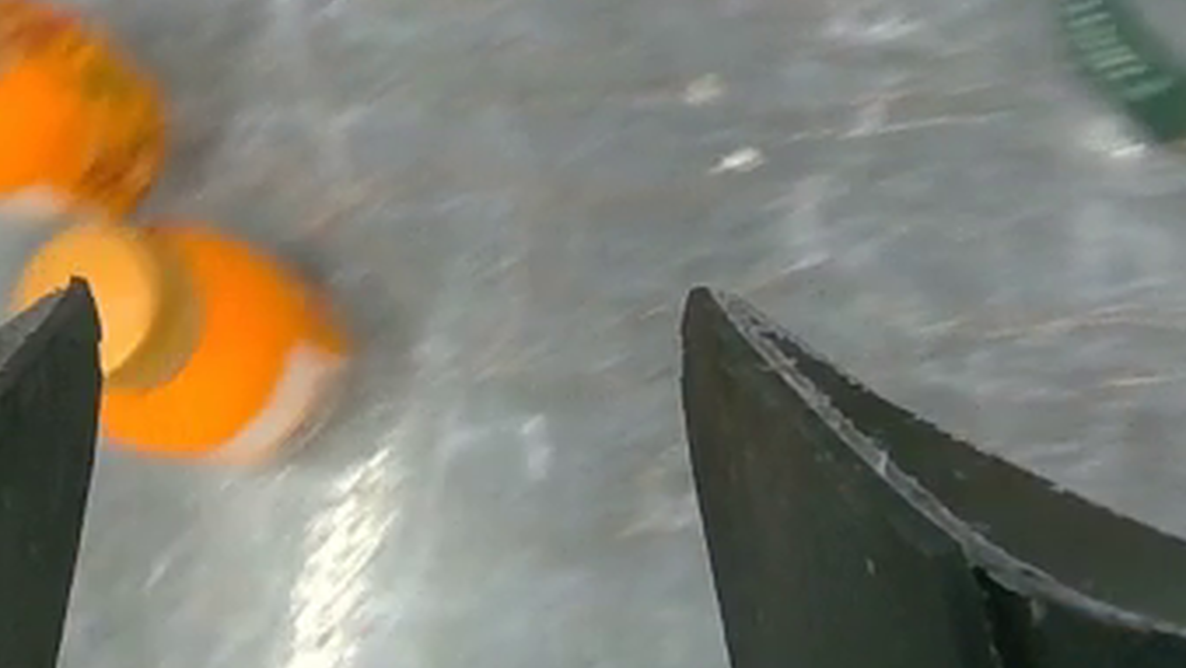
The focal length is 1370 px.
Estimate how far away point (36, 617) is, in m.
0.122
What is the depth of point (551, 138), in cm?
43.5
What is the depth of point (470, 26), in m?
0.453
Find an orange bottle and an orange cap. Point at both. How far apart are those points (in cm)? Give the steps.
Orange bottle: pixel (218, 354), depth ≈ 35.0 cm
Orange cap: pixel (103, 253), depth ≈ 33.0 cm
Difference in the image plane ≈ 3.7 cm
Depth difference = 35.0 - 33.0 = 2.0 cm
Distance = √(difference in the image plane² + depth difference²) = √(3.7² + 2.0²) = 4.2 cm
